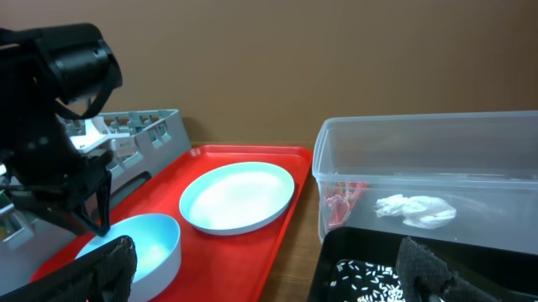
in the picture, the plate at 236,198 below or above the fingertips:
above
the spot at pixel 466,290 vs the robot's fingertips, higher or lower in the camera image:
lower
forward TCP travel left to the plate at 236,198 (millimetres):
307
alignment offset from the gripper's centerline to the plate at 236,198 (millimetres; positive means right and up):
(-52, -190)
